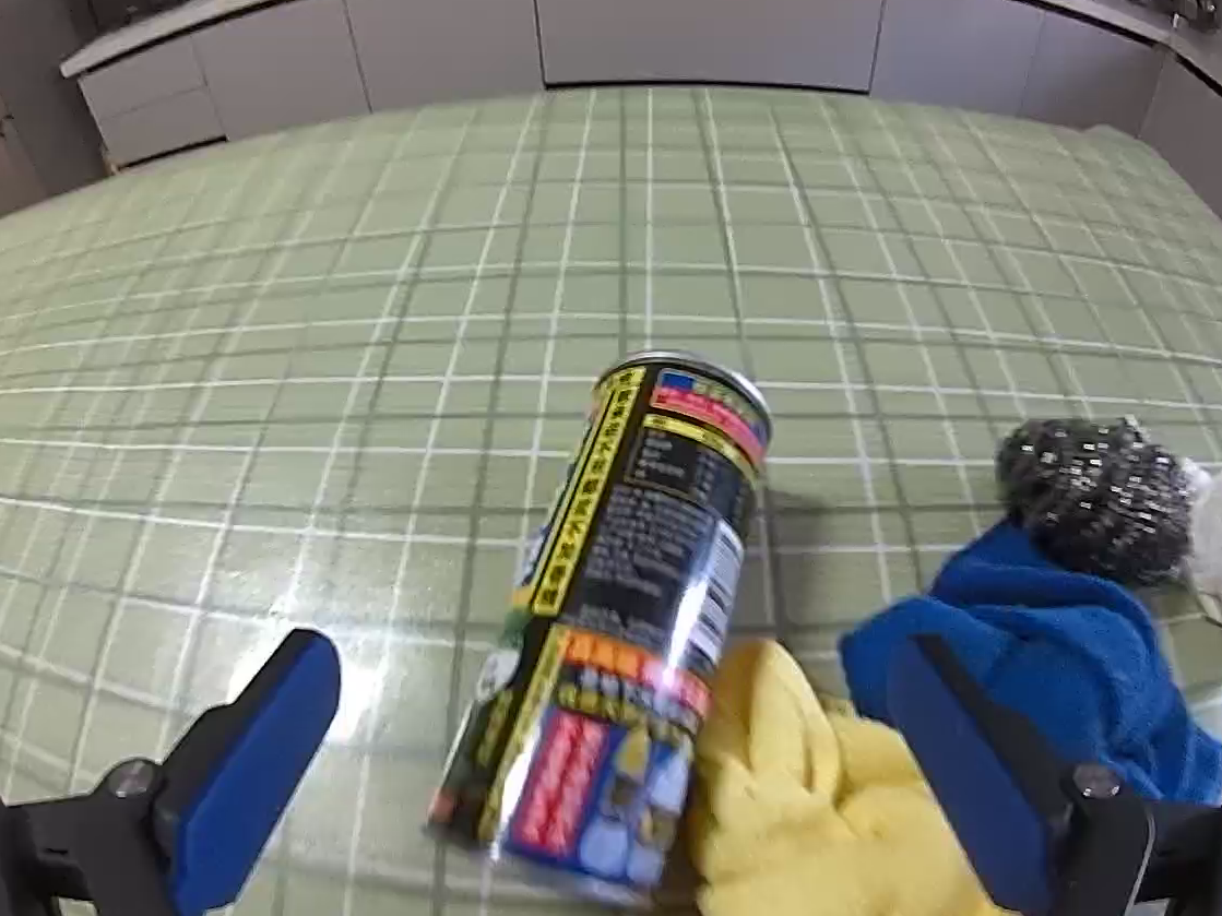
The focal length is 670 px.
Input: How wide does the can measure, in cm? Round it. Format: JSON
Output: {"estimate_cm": 5}
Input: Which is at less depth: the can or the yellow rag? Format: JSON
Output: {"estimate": "yellow rag"}
